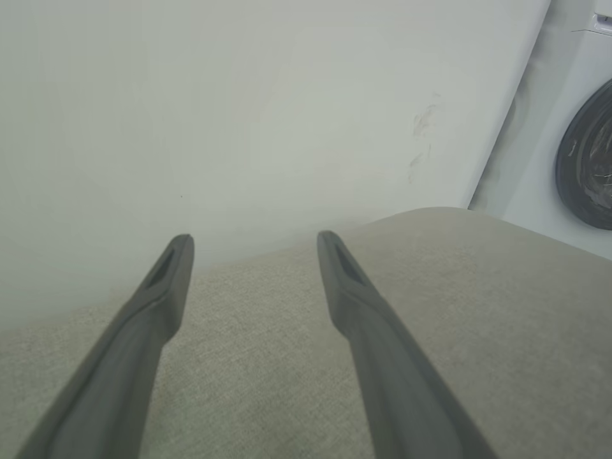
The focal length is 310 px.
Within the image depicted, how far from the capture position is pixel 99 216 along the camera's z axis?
31.8cm

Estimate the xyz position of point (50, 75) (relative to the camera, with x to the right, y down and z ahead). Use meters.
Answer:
(-0.224, -0.135, 0.242)

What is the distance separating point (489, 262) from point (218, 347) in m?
0.285

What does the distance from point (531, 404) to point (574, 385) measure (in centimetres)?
4.0

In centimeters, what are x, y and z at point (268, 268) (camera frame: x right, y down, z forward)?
(-3.2, 3.3, 27.0)

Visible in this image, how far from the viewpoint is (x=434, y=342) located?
211mm

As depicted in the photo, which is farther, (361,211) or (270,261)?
(361,211)

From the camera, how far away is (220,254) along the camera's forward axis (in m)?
0.458

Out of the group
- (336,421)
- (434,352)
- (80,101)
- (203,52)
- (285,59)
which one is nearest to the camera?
(336,421)

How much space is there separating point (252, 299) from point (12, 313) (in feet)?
0.918

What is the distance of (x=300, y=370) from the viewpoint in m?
0.173

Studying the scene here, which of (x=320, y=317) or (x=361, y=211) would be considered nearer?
(x=320, y=317)

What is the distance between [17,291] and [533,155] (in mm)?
943

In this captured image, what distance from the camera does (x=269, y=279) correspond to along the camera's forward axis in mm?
254

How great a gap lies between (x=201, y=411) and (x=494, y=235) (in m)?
0.406

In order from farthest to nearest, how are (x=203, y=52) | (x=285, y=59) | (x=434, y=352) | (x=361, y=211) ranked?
(x=361, y=211) → (x=285, y=59) → (x=203, y=52) → (x=434, y=352)

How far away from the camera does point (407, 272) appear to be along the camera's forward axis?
293mm

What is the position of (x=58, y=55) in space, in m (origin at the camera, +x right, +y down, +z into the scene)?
(-0.215, -0.152, 0.240)

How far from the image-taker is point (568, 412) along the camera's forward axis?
0.176 m

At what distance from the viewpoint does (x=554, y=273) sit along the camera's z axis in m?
0.339

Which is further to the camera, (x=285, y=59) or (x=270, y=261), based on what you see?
(x=285, y=59)

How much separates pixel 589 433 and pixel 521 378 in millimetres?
37

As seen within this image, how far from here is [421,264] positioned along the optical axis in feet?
1.021
